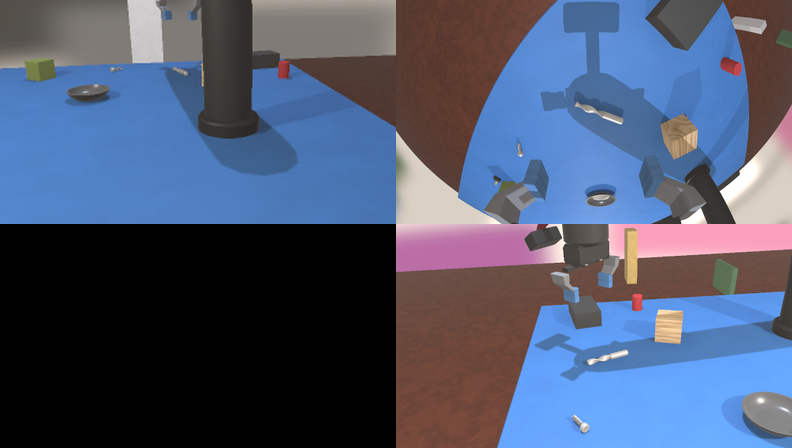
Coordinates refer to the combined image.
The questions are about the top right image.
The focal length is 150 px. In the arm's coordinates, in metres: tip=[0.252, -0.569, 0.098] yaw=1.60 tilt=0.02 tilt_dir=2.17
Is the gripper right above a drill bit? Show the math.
Drill bit: at (600, 113)
Where the gripper would land: (589, 98)
Gap right in the picture ~ 0.015 m
Gap up in the picture ~ -0.020 m
Picture right, in the arm's axes = (cos(yaw), sin(yaw)) = (cos(1.60), sin(1.60)) = (-0.029, 1.000)
Picture up, in the arm's axes = (-sin(yaw), cos(yaw)) = (-1.000, -0.029)
Move = gap right * picture right + gap up * picture up = 0.015 * (-0.029, 1.000) + (-0.020) * (-1.000, -0.029) = (0.020, 0.016) m
New position = tip + move = (0.252, -0.569) + (0.020, 0.016) = (0.272, -0.553) m
Distance to move = sqrt(0.020**2 + 0.016**2) = 0.026 m
Lined up (within 0.02 m)? 0.026 >= 0.02, so no
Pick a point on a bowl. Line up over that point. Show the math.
Bowl: at (600, 200)
Where the gripper would land: (589, 98)
Gap right in the picture ~ 0.018 m
Gap up in the picture ~ -0.312 m
Picture right, in the arm's axes = (cos(yaw), sin(yaw)) = (cos(1.60), sin(1.60)) = (-0.029, 1.000)
Picture up, in the arm's axes = (-sin(yaw), cos(yaw)) = (-1.000, -0.029)
Move = gap right * picture right + gap up * picture up = 0.018 * (-0.029, 1.000) + (-0.312) * (-1.000, -0.029) = (0.311, 0.027) m
New position = tip + move = (0.252, -0.569) + (0.311, 0.027) = (0.563, -0.542) m
Distance to move = sqrt(0.311**2 + 0.027**2) = 0.312 m
Lined up before moving (within 0.02 m)? 0.312 >= 0.02, so no
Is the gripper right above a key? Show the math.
Key: at (496, 179)
Where the gripper would land: (589, 98)
Gap right in the picture ~ -0.269 m
Gap up in the picture ~ -0.226 m
Picture right, in the arm's axes = (cos(yaw), sin(yaw)) = (cos(1.60), sin(1.60)) = (-0.029, 1.000)
Picture up, in the arm's axes = (-sin(yaw), cos(yaw)) = (-1.000, -0.029)
Move = gap right * picture right + gap up * picture up = -0.269 * (-0.029, 1.000) + (-0.226) * (-1.000, -0.029) = (0.234, -0.262) m
New position = tip + move = (0.252, -0.569) + (0.234, -0.262) = (0.486, -0.831) m
Distance to move = sqrt(0.234**2 + (-0.262)**2) = 0.351 m
Lined up (within 0.02 m)? 0.351 >= 0.02, so no
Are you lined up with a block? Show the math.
Block: at (683, 19)
Where the gripper would land: (589, 98)
Gap right in the picture ~ 0.110 m
Gap up in the picture ~ 0.118 m
Picture right, in the arm's axes = (cos(yaw), sin(yaw)) = (cos(1.60), sin(1.60)) = (-0.029, 1.000)
Picture up, in the arm's axes = (-sin(yaw), cos(yaw)) = (-1.000, -0.029)
Move = gap right * picture right + gap up * picture up = 0.110 * (-0.029, 1.000) + 0.118 * (-1.000, -0.029) = (-0.121, 0.107) m
New position = tip + move = (0.252, -0.569) + (-0.121, 0.107) = (0.131, -0.462) m
Distance to move = sqrt((-0.121)**2 + 0.107**2) = 0.162 m
Lined up (within 0.02 m)? 0.162 >= 0.02, so no
